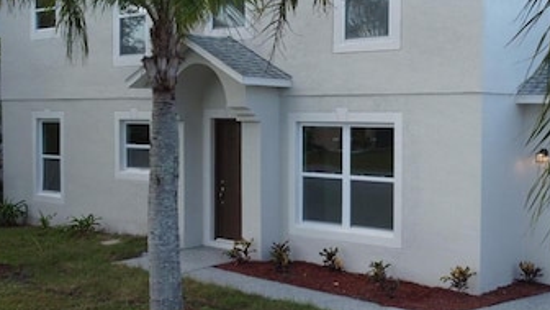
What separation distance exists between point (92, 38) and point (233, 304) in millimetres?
8190

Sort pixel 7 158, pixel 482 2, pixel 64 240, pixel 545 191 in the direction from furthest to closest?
pixel 7 158 → pixel 64 240 → pixel 482 2 → pixel 545 191

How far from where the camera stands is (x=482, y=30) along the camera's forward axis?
382 inches

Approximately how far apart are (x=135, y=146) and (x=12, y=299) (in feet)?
18.3

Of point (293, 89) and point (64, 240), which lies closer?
point (293, 89)

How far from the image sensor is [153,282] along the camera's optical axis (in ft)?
28.2

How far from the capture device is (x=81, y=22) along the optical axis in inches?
367

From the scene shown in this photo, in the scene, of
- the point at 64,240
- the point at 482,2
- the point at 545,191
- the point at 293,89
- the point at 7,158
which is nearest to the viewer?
the point at 545,191

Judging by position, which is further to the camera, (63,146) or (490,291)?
(63,146)

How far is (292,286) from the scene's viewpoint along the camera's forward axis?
10.6 metres

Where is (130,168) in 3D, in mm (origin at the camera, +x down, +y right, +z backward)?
(262, -2892, -15308)

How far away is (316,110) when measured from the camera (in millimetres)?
11725

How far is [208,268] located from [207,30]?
4.26 meters

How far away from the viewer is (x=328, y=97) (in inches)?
455

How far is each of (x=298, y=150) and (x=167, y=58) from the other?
410cm

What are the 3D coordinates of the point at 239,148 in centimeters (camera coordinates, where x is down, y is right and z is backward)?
(-12, -61, -1320)

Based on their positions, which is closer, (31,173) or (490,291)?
(490,291)

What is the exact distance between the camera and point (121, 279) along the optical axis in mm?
11027

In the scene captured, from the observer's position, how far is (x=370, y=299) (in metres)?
9.83

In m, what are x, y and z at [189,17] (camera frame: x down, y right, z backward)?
(-1.44, -0.89, -7.85)

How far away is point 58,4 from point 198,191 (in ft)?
15.4

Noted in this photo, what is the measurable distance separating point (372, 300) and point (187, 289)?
2517 millimetres

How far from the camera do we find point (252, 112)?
11.7 m
